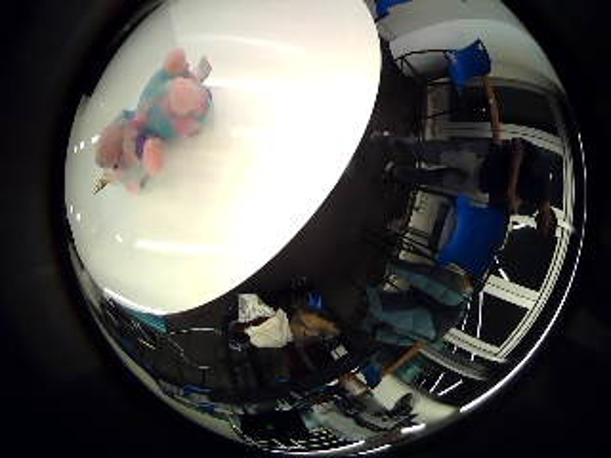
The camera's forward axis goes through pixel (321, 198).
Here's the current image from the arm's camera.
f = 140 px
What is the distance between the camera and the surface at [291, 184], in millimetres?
The surface at [291, 184] sits about 181 millimetres away.
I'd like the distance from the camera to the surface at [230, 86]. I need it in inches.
I'd estimate 4.7 inches.
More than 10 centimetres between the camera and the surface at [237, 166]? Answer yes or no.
yes
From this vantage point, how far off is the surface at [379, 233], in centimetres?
156.3 centimetres from the camera.
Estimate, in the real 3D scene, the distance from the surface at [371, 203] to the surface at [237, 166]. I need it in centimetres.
About 139.2 centimetres apart.
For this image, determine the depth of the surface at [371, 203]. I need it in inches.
Depth: 55.0 inches.
